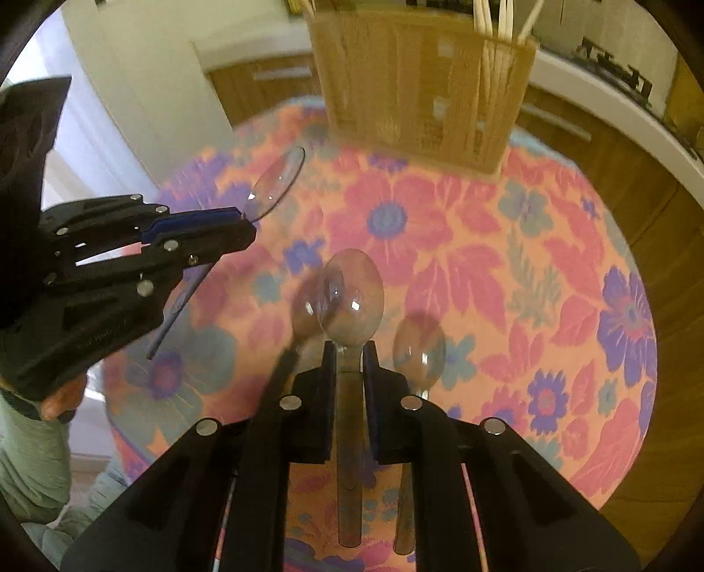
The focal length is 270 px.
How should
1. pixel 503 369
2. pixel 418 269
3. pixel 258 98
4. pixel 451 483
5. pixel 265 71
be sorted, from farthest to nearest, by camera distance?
pixel 258 98, pixel 265 71, pixel 418 269, pixel 503 369, pixel 451 483

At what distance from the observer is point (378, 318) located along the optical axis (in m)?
0.126

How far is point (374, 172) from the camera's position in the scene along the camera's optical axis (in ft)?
0.782

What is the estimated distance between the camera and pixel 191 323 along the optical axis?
0.193m

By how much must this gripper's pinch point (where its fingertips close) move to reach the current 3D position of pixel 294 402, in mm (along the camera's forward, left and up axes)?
(-53, 18, 1)

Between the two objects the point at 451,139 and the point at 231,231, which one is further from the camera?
the point at 451,139

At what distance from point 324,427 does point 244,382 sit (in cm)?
12.2

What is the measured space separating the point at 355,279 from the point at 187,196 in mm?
257

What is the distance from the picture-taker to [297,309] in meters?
0.188

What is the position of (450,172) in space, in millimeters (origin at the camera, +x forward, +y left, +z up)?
(230, -96, 109)

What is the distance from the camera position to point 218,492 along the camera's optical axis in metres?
0.050

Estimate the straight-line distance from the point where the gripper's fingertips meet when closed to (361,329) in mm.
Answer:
20

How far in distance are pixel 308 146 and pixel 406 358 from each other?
0.239m

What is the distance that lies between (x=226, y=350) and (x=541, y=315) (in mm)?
236

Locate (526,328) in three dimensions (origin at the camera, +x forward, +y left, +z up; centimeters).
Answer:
(16.3, -12.6, -3.0)

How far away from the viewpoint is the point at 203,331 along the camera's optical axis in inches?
7.44

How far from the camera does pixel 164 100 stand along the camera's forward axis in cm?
36.6

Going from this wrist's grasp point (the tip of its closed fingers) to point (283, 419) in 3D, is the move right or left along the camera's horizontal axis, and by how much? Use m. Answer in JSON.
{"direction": "left", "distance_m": 0.020}

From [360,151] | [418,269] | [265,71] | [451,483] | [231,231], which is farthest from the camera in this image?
[265,71]

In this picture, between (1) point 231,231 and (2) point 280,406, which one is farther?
(1) point 231,231

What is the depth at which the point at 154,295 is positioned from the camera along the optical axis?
0.081 meters

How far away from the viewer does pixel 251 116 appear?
52.6 cm

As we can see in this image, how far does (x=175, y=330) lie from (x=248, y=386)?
0.087 meters

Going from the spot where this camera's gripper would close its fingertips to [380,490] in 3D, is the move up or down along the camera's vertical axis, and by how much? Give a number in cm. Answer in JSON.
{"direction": "down", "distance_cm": 8.9}

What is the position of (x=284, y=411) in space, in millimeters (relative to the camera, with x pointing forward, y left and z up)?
(73, 20, -37)

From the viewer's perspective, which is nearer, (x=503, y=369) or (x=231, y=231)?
(x=231, y=231)
